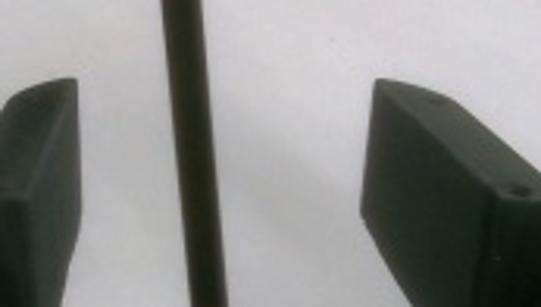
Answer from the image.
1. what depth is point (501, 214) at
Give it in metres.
0.076 m
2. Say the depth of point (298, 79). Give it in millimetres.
355 mm
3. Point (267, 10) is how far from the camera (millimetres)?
411 mm
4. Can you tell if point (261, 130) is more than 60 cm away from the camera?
no
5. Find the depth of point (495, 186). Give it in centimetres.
7.7 cm
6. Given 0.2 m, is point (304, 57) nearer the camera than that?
no
